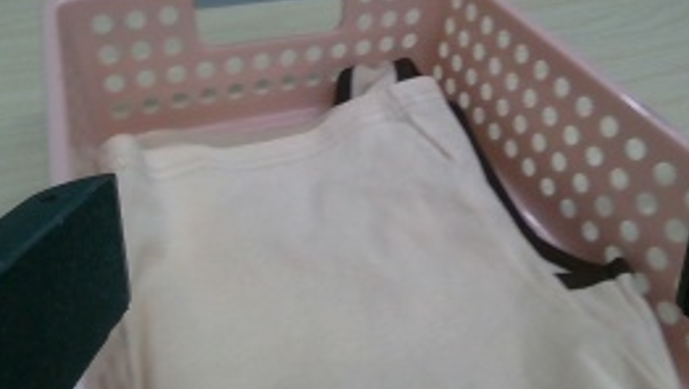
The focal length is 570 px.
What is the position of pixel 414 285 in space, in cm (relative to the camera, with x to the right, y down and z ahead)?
(2.9, 3.7, 23.9)

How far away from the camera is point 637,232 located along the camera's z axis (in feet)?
0.751

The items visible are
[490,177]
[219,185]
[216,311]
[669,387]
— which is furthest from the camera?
[490,177]

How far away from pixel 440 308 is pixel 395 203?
0.185ft

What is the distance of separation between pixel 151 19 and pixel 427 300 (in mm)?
183

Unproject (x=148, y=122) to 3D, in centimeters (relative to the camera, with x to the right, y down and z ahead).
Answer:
(-10.5, -3.9, 30.4)

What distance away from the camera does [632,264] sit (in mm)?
233

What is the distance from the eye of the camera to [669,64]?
419mm

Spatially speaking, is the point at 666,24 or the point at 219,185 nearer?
the point at 219,185

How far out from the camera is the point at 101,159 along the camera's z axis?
25.5 centimetres

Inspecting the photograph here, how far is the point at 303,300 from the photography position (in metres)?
0.236

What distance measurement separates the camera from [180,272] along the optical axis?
237mm

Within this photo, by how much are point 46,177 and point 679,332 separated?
292 mm

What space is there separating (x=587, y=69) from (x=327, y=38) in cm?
14.0

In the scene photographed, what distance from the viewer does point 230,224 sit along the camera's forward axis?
0.256m

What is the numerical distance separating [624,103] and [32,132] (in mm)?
294

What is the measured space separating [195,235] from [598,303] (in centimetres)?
16.8

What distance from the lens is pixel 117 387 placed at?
16.8cm

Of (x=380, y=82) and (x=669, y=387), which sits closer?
(x=669, y=387)

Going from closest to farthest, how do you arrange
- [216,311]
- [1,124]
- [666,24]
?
[216,311]
[1,124]
[666,24]

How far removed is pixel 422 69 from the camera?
1.123ft

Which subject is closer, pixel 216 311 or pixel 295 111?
pixel 216 311

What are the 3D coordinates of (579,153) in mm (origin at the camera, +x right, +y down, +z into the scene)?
(103, -18, 248)
